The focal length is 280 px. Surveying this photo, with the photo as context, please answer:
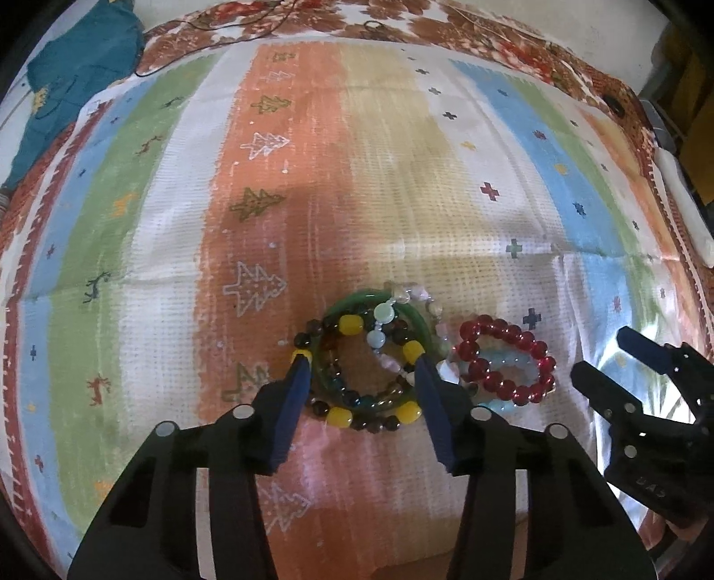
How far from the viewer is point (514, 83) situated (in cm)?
33.2

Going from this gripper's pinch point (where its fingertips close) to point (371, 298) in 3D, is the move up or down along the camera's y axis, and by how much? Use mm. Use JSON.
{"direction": "up", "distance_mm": 32}

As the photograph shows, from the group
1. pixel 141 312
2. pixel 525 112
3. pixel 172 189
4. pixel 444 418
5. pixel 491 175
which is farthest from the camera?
pixel 525 112

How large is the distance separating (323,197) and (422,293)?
97mm

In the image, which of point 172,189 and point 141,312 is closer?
point 141,312

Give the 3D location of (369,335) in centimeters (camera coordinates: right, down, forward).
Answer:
(0.4, 2.3, 15.1)

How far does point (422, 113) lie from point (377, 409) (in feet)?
0.905

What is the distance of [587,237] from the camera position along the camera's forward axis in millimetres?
214

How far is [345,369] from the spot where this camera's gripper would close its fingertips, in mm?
27

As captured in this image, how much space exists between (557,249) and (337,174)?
0.655 ft

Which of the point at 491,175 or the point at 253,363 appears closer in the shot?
the point at 253,363

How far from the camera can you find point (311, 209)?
18.4 cm

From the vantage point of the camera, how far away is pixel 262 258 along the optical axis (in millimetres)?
170

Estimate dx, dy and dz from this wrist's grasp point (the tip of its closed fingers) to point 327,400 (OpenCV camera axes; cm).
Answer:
(-1.9, 2.5, 1.5)

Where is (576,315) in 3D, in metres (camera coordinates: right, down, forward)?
(0.181, 0.018, 0.179)

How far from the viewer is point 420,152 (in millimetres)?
214

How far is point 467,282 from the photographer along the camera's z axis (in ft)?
0.583

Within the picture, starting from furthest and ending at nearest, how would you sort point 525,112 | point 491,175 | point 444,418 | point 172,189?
point 525,112
point 491,175
point 172,189
point 444,418

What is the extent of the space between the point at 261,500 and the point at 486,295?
0.193m

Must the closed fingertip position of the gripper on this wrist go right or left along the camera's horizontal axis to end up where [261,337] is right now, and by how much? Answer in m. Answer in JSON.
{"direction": "left", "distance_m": 0.060}

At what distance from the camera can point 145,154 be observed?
188 millimetres

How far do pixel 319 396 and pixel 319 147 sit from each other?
0.191 metres

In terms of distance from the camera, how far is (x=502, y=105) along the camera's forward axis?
0.279 meters

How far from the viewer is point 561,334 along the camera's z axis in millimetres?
172

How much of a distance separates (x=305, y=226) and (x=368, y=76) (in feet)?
0.784

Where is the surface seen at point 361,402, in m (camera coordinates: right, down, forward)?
(0.000, 0.059, 0.142)
